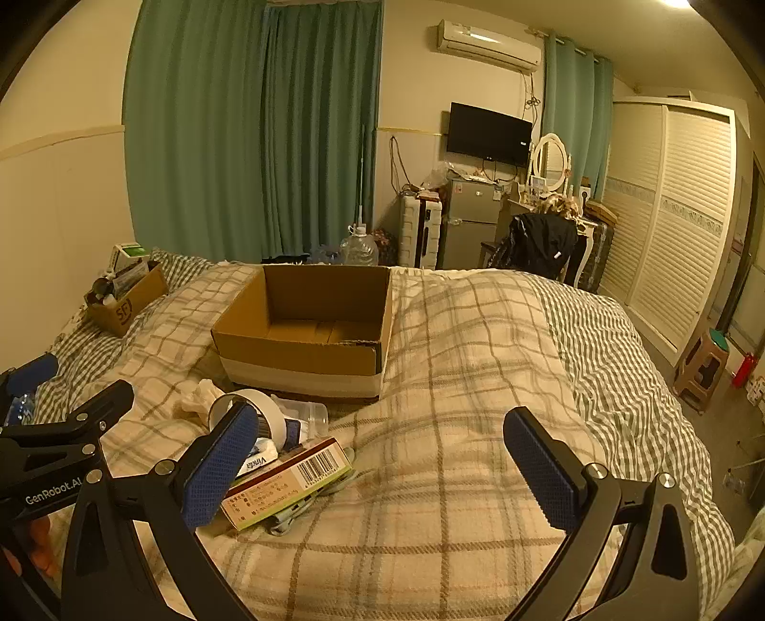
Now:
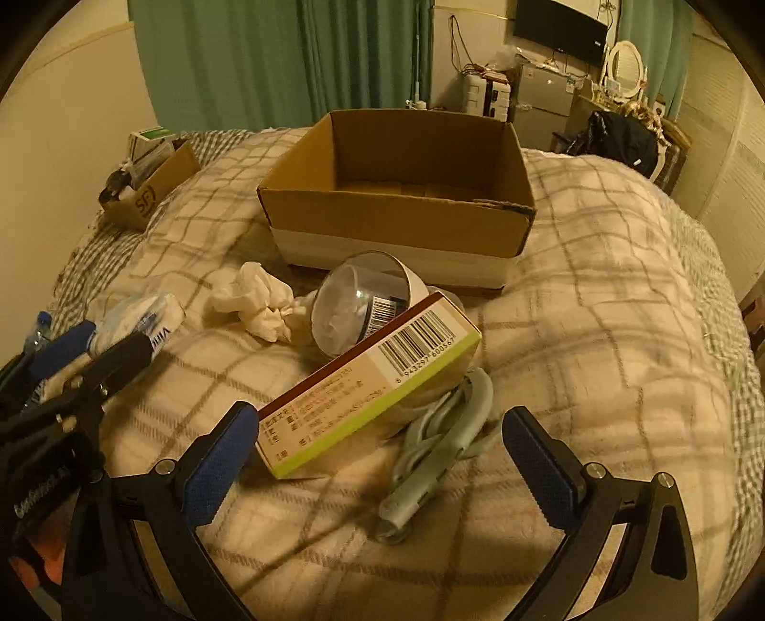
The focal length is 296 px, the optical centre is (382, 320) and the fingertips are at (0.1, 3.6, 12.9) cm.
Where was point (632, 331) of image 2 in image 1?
[459, 414]
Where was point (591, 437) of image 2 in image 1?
[400, 480]
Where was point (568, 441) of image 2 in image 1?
[383, 483]
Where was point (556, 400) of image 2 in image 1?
[384, 461]
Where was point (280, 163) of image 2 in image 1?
[227, 308]
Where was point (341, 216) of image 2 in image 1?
[262, 354]
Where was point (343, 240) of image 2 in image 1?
[266, 368]
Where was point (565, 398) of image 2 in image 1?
[391, 459]
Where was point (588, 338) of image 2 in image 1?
[419, 423]
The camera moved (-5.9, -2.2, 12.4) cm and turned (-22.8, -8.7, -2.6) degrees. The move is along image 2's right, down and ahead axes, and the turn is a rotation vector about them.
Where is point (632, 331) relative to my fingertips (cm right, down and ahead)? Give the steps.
Same point in image 1: (459, 414)
Lens distortion: too large to triangulate
Depth by eye ≈ 15.2 cm
Right of the camera ≈ 17.6 cm
Down from the camera ≈ 0.8 cm
Offset = (right, down, depth) − fingertips = (17.6, 0.8, 15.2) − (0.1, 3.6, 12.9) = (17.5, -2.8, 2.3) cm
Between the fingers? no
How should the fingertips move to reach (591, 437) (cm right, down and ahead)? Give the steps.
Same point in image 1: (400, 480)
Lens distortion: too large to triangulate
Depth by eye ≈ 11.1 cm
Right of the camera ≈ 10.4 cm
Down from the camera ≈ 5.8 cm
Offset = (right, down, depth) − fingertips = (10.4, 5.8, 11.1) − (0.1, 3.6, 12.9) = (10.3, 2.2, -1.8) cm
Between the fingers? no
